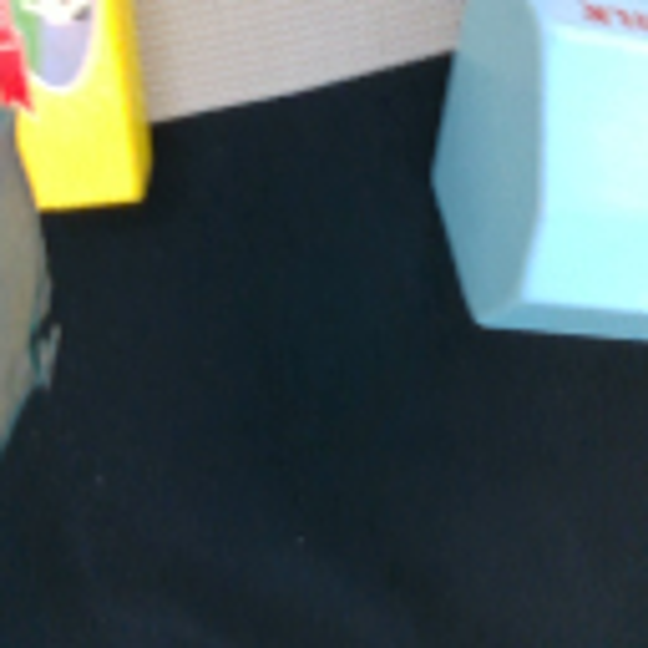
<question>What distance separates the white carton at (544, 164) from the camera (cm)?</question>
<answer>Maybe 13.1 centimeters.</answer>
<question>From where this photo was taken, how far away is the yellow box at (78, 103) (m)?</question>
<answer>Roughly 0.160 meters.</answer>
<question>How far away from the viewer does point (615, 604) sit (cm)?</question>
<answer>The depth is 24.6 centimeters.</answer>
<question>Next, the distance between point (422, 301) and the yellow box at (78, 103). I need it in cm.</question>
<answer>About 10.9 centimeters.</answer>
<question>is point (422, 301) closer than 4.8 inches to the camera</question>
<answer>No</answer>
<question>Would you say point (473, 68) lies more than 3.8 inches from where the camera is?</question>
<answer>Yes</answer>
